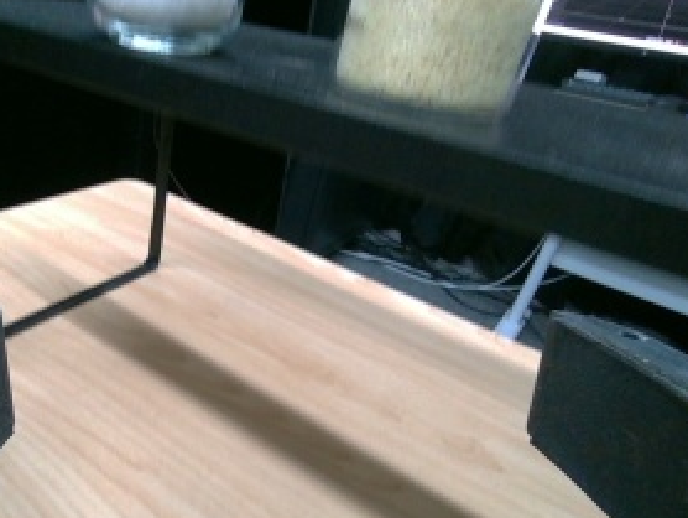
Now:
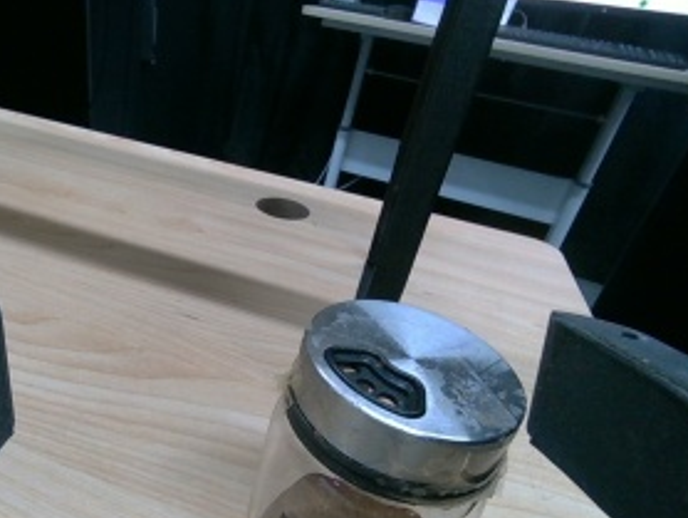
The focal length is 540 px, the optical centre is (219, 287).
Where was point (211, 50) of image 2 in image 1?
hidden
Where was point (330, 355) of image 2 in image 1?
out of view
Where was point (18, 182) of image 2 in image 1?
[273, 350]
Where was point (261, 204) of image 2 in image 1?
hidden
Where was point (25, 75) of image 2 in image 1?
[229, 138]
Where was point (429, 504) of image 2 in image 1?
out of view
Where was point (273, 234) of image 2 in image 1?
hidden
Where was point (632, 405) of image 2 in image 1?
on the gripper
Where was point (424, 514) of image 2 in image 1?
out of view
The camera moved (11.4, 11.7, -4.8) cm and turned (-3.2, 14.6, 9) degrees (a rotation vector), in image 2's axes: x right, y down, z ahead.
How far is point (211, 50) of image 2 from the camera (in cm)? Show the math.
Match in image 1: hidden, so can't triangulate
Estimated depth ≈ 209.9 cm
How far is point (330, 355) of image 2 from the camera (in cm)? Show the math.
Match in image 1: out of view, so can't triangulate
Estimated depth ≈ 12.9 cm
